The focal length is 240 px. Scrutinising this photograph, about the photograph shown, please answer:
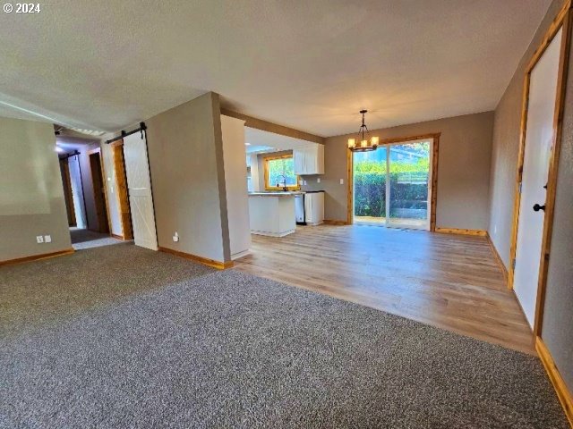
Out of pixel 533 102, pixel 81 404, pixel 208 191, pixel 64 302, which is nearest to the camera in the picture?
pixel 81 404

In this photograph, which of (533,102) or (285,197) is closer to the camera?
(533,102)

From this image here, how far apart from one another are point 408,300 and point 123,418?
2.28 m

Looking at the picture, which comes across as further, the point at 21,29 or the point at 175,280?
the point at 175,280

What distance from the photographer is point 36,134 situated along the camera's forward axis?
165 inches

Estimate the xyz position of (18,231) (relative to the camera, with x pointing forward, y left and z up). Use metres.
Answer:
(4.02, 4.50, -0.28)

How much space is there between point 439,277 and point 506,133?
2.18 meters

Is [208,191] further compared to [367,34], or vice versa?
[208,191]

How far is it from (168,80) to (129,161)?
8.77ft

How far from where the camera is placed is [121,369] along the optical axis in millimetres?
1525

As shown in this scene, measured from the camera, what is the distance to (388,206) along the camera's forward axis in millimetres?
5883

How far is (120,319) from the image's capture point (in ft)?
7.00

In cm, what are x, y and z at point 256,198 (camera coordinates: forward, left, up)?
(545, 68, 36)

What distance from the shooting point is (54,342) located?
1.83 meters

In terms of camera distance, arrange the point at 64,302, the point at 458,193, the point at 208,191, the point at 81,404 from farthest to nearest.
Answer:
the point at 458,193 → the point at 208,191 → the point at 64,302 → the point at 81,404

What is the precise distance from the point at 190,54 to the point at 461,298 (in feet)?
11.3

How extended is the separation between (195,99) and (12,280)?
351 centimetres

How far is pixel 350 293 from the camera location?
2488 millimetres

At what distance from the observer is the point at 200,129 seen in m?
3.35

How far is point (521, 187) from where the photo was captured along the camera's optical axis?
2.32 metres

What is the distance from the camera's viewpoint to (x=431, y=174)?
5.20 metres

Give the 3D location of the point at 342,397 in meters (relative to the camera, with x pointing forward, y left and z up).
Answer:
(1.27, -0.30, -0.97)

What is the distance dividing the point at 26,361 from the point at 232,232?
2.40 meters
